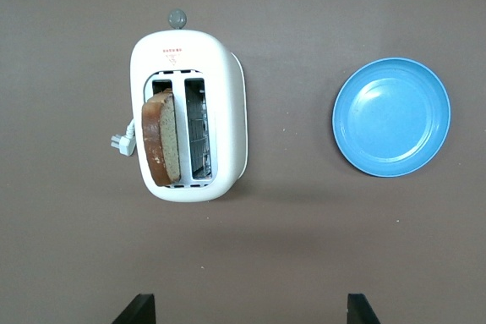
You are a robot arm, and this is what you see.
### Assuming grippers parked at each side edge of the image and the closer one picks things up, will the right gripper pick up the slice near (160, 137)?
no

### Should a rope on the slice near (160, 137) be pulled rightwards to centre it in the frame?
yes

